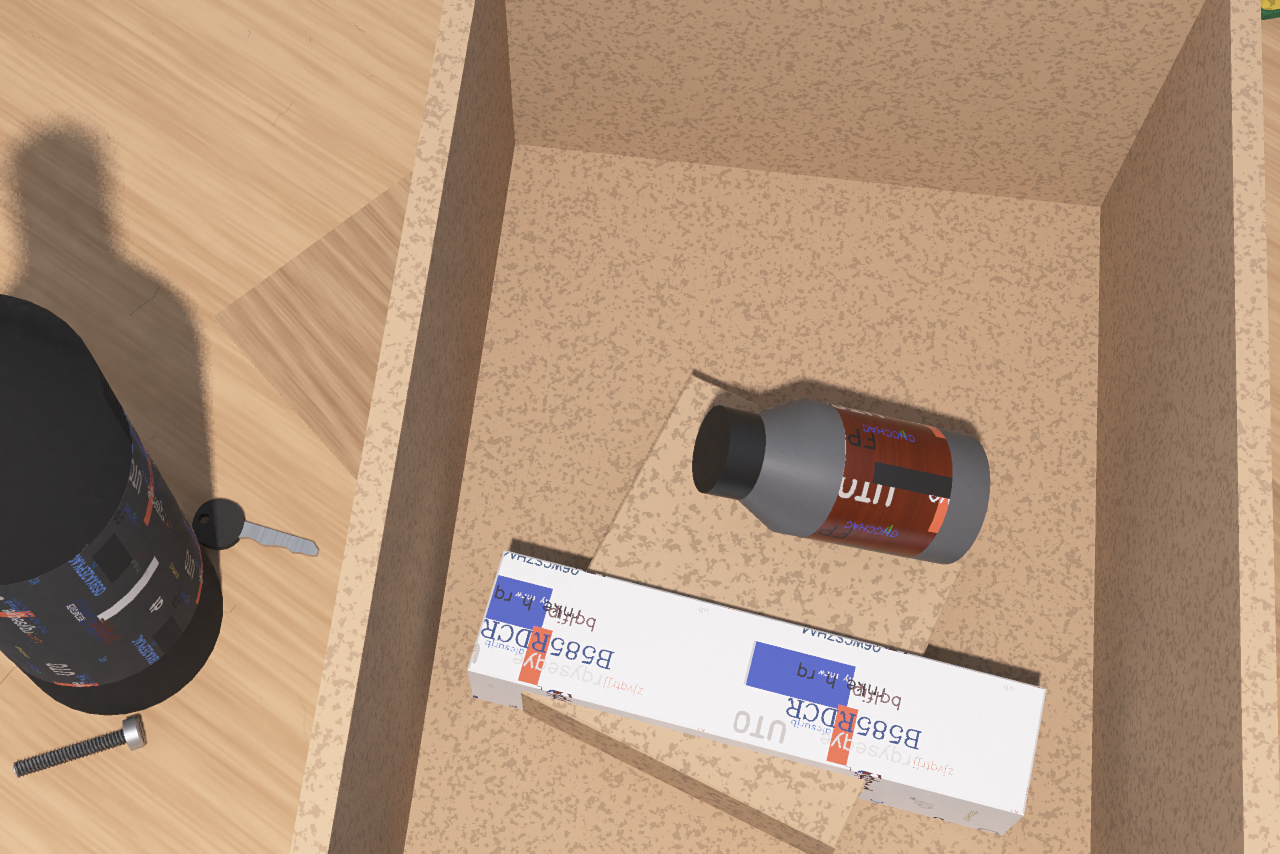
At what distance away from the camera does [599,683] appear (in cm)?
64.3

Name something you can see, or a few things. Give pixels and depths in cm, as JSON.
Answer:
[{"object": "key", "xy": [236, 528], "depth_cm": 70.1}, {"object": "box", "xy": [763, 689], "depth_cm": 64.3}]

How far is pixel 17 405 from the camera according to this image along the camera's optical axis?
489 millimetres

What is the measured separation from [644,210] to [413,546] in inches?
8.67

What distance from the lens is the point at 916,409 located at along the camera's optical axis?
0.727 metres

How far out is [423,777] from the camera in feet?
2.187

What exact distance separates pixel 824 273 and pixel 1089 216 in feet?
0.369

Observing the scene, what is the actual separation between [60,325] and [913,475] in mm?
277

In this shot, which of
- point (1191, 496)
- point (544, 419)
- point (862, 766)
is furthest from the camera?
point (544, 419)

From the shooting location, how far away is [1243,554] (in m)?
0.529

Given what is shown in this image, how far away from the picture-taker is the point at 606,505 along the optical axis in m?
0.708

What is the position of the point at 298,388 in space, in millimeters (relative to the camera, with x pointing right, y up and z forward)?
(-132, 15, 727)

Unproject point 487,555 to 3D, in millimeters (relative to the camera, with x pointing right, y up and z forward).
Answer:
(-57, -48, 699)

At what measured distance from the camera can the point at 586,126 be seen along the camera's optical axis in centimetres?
75.0

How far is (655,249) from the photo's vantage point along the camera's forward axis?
0.751 metres

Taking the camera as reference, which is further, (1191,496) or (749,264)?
(749,264)

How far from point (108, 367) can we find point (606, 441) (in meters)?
0.196

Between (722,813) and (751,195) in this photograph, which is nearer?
(722,813)
